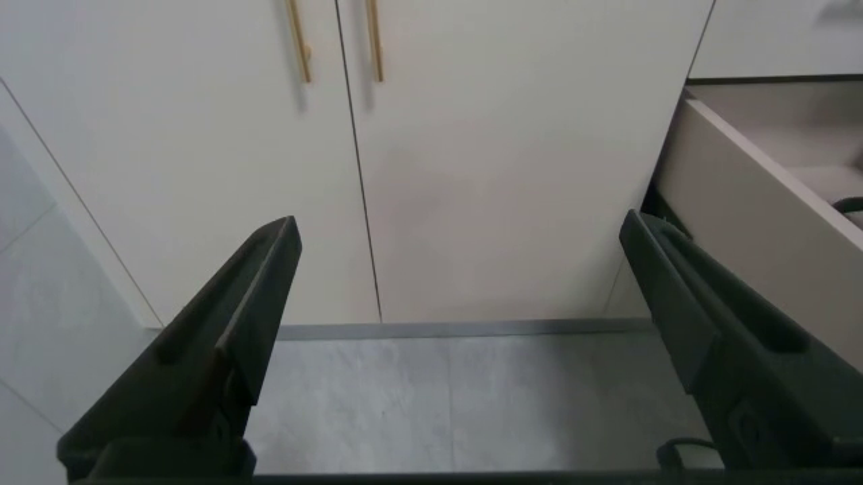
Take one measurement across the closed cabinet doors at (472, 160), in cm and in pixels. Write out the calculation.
Physical size ≈ 40.2 cm
Opposite edges: (360, 160), (654, 160)
Apparent size = 654 - 360 = 294 px
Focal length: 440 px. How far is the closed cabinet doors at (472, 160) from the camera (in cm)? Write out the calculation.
Distance from the camera = focal length × physical size / apparent size = 440 × 40.2 / 294 = 60.2 cm
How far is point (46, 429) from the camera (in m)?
0.574
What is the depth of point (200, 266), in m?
0.689
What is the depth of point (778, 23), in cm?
48.5
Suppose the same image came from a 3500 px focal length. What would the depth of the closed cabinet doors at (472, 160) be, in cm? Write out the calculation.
Distance from the camera = focal length × physical size / apparent size = 3500 × 40.2 / 294 = 478.6 cm
